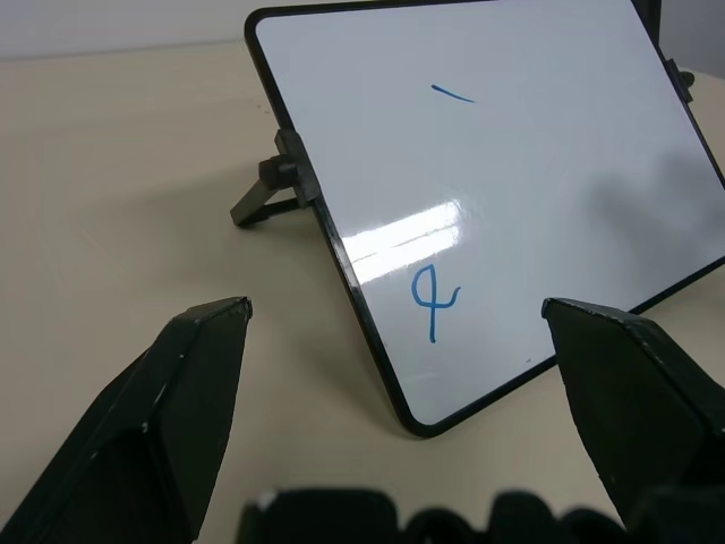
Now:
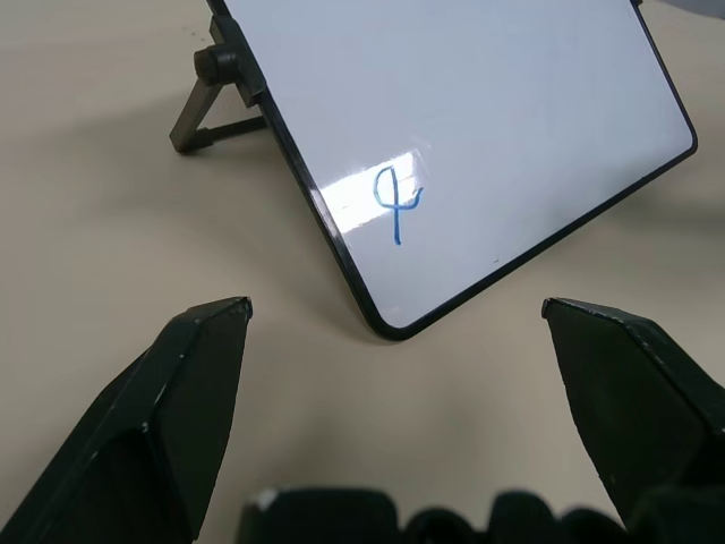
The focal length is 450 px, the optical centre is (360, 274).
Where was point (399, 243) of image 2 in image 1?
[433, 341]
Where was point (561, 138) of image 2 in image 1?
[602, 236]
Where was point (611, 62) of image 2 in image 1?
[658, 157]
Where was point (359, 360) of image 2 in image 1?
[388, 452]
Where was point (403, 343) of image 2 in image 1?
[432, 440]
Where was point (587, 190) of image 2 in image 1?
[628, 288]
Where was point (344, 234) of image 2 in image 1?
[382, 331]
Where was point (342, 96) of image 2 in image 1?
[389, 199]
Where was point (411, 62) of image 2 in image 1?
[457, 165]
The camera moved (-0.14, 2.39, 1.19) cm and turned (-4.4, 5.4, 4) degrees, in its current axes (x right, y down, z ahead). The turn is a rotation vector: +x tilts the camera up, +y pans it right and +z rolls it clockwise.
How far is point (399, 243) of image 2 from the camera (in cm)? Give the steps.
Match in image 1: (433, 341)
Lens distortion: small
With the camera's turn undone = (433, 341) rotated by (4.4, -5.4, -4) degrees = (393, 302)
Disparity in y = 302 − 243 = 59 px
Pixels from centre = 302 − 274 = 28 px
Depth = (focal length × move down − pixels from centre × move ahead) ÷ disparity = (450 × 2.39 − 28 × 1.19) ÷ 59 = (1075.5 − 33.32) ÷ 59 = 1042.18 ÷ 59 = 17.7 cm
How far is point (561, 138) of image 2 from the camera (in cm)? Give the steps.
Match in image 1: (602, 236)
Lens distortion: small
With the camera's turn undone = (602, 236) rotated by (4.4, -5.4, -4) degrees = (548, 189)
Disparity in y = 189 − 138 = 51 px
Pixels from centre = 189 − 274 = -85 px
Depth = (focal length × move down − pixels from centre × move ahead) ÷ disparity = (450 × 2.39 − (-85) × 1.19) ÷ 51 = (1075.5 − (-101.15)) ÷ 51 = 1176.65 ÷ 51 = 23.1 cm
